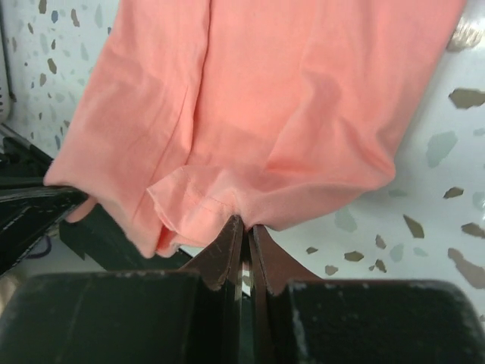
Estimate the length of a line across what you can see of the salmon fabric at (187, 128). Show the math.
Actual span ≈ 23.9 cm
Edge pixels: (70, 128), (405, 128)
Span in pixels = 405 − 70 = 335 px
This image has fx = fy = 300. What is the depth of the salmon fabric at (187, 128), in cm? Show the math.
Depth = focal length × actual span / span in pixels = 300 × 23.9 / 335 = 21.4 cm
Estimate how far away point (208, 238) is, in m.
0.151
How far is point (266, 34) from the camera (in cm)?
20.9
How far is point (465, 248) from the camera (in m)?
0.176
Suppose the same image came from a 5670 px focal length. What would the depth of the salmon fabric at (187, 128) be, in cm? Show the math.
Depth = focal length × actual span / span in pixels = 5670 × 23.9 / 335 = 404.5 cm
